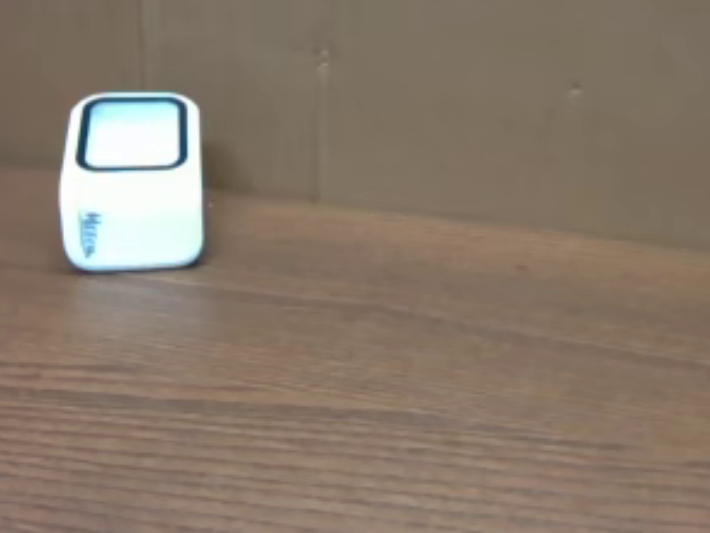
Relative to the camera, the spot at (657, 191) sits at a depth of 59.1 centimeters.
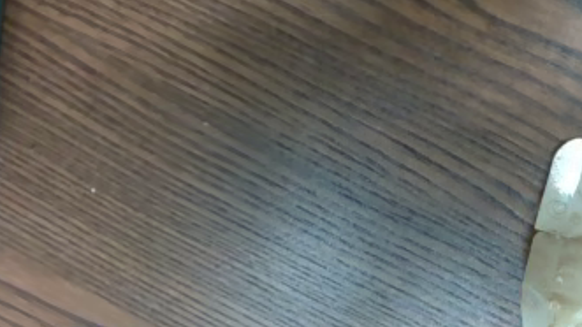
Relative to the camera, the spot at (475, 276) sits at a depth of 17.1 centimeters.
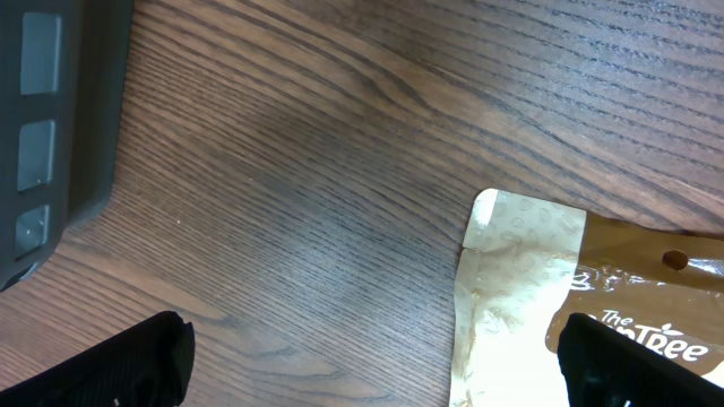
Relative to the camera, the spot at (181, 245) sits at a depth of 20.2 centimeters.
